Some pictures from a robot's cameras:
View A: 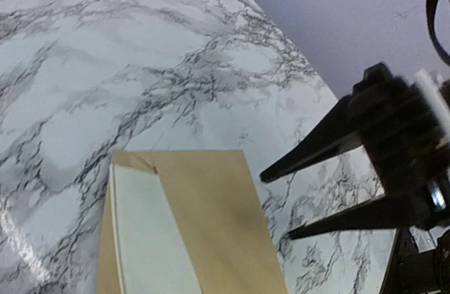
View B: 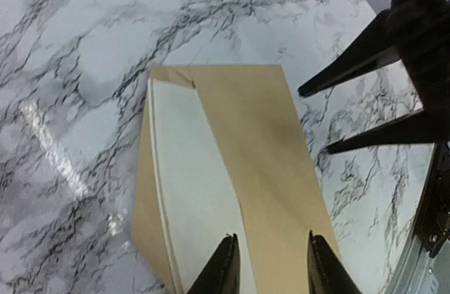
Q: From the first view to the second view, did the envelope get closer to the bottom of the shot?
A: no
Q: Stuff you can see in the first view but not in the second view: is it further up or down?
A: up
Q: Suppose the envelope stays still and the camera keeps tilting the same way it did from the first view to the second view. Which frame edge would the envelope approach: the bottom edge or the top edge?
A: the top edge
